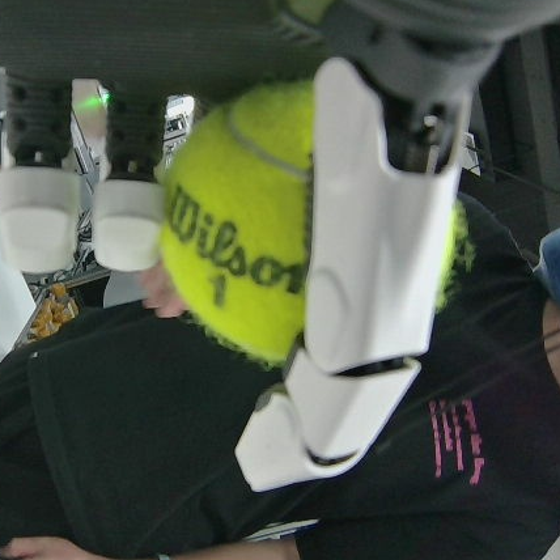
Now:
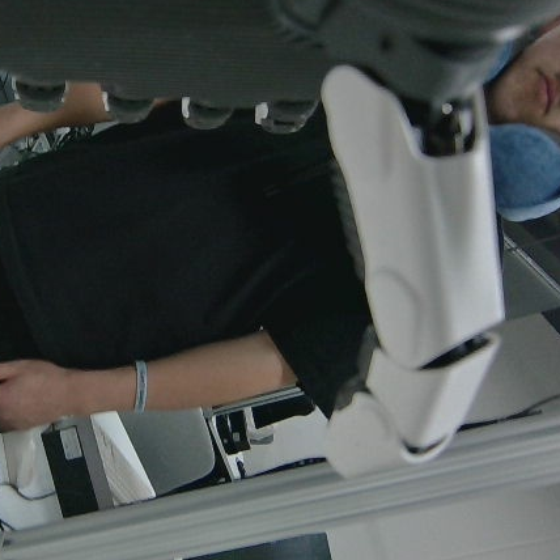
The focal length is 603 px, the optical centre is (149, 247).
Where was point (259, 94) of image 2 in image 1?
on the gripper
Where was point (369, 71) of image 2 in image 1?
on the gripper
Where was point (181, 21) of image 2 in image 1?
on the gripper
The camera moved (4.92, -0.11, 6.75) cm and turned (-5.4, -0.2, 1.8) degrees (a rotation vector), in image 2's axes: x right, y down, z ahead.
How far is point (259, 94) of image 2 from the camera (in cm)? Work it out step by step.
Same point in image 1: it moves with the camera, so can't triangulate
Estimated depth ≈ 10.3 cm
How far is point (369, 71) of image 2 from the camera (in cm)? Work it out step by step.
Same point in image 1: it moves with the camera, so can't triangulate
Estimated depth ≈ 11.6 cm
